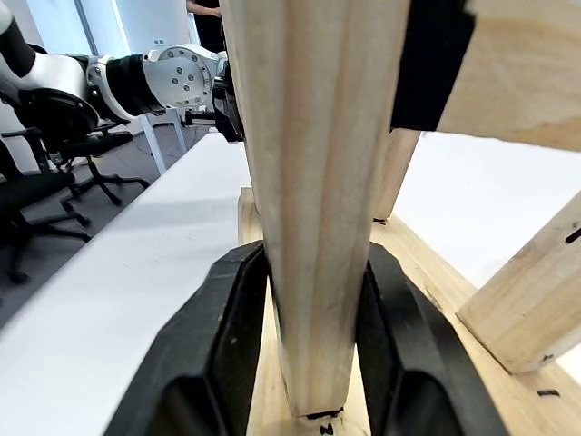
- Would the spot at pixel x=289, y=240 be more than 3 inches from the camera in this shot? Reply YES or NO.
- NO.
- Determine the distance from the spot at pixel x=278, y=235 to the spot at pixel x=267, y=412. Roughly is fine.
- 4 inches.
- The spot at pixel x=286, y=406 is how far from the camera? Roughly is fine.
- 5 inches.
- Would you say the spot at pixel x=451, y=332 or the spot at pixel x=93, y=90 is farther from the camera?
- The spot at pixel x=93, y=90.
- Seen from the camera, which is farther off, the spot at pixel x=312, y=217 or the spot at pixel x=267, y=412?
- The spot at pixel x=267, y=412.
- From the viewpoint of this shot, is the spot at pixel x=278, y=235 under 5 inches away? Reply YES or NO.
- YES.
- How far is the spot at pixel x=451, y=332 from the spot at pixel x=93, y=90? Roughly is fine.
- 15 inches.
